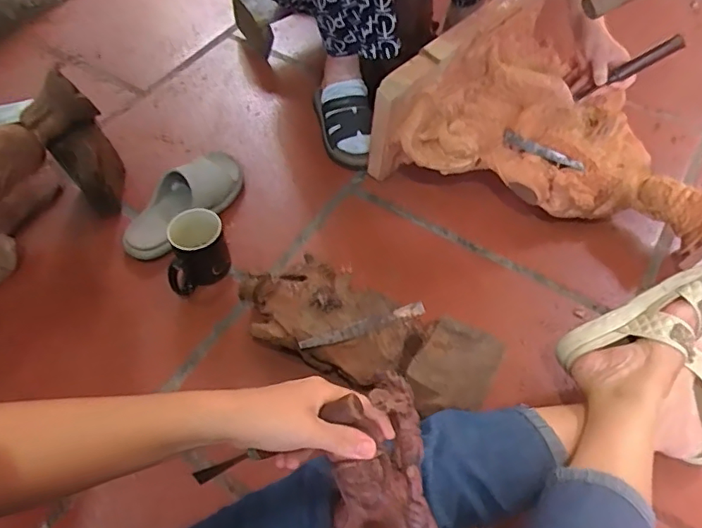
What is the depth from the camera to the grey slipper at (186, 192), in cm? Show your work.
Opposite edges: (122, 246), (236, 160)
Real size across the line of sight ≈ 24.6 cm
Size in the image = √((236 − 122)² + (246 − 160)²) = 143 px
Focal length ≈ 540 px
Depth = focal length × real size / size in the image = 540 × 24.6 / 143 = 92.9 cm
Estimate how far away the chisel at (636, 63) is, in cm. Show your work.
Opposite edges: (574, 99), (684, 38)
Real size across the line of sight ≈ 20.2 cm
Size in the image = √((684 − 574)² + (99 − 38)²) = 126 px
Depth = focal length × real size / size in the image = 540 × 20.2 / 126 = 86.6 cm
